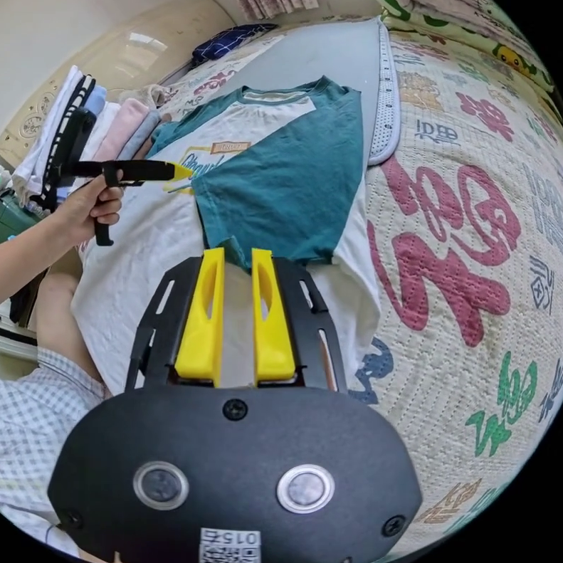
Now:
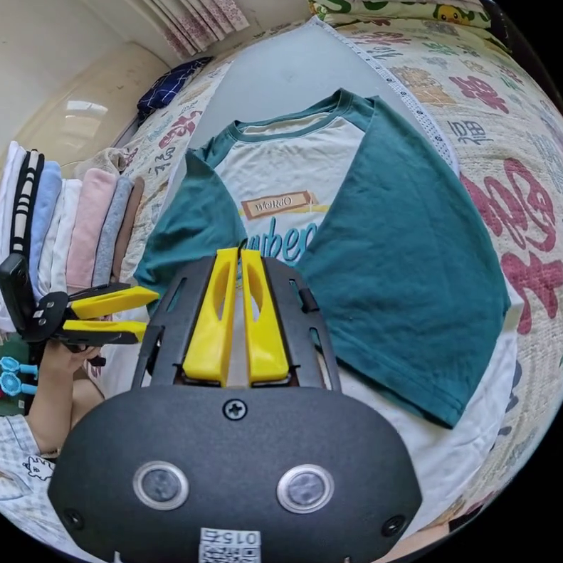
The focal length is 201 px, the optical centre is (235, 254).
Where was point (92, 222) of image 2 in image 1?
[118, 138]
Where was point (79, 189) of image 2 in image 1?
[116, 112]
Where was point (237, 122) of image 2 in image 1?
[245, 87]
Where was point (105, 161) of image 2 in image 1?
[147, 95]
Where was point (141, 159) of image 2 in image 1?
[177, 99]
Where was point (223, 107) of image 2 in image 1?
[250, 73]
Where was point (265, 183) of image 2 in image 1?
[232, 133]
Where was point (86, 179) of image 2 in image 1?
[124, 105]
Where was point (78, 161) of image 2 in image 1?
[125, 89]
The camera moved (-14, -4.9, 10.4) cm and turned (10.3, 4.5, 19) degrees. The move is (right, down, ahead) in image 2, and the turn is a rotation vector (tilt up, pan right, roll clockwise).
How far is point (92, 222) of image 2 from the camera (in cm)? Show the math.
In image 1: (118, 138)
Lens distortion: too large to triangulate
Estimated depth ≈ 40.8 cm
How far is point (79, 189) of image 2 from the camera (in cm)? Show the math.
In image 1: (116, 112)
Lens distortion: too large to triangulate
Estimated depth ≈ 42.3 cm
